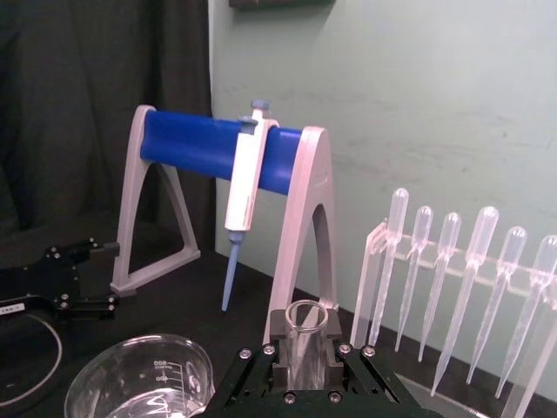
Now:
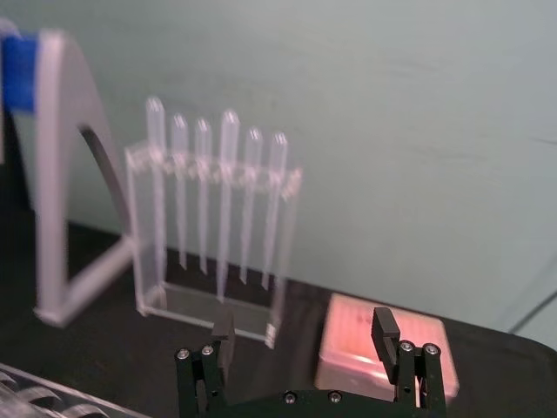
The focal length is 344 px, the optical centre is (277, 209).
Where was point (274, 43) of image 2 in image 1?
[475, 109]
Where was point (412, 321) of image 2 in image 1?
out of view
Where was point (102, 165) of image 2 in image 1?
[320, 236]
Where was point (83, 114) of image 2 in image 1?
[320, 195]
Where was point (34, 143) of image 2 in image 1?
[226, 194]
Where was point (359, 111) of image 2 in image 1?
out of view
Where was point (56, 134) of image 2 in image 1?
[302, 214]
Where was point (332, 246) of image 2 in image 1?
hidden
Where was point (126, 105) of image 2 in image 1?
hidden
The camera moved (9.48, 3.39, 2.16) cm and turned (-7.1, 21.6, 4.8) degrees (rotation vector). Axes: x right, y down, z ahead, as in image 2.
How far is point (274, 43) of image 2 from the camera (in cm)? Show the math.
Same point in image 1: (475, 109)
Lens distortion: small
Without the rotation = (475, 109) rotated by (7.1, -21.6, -4.8) degrees = (323, 66)
Parallax in x = 323 - 274 = 49 px
Pixels from centre = 323 - 277 = 46 px
Depth = (focal length * move right - pixels from centre * move ahead) / parallax = (344 * 9.48 - 46 * 2.16) / 49 = (3261.12 - 99.36) / 49 = 3161.76 / 49 = 64.5 cm
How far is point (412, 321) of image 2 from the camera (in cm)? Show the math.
Same point in image 1: out of view, so can't triangulate
Depth by eye: about 34.6 cm
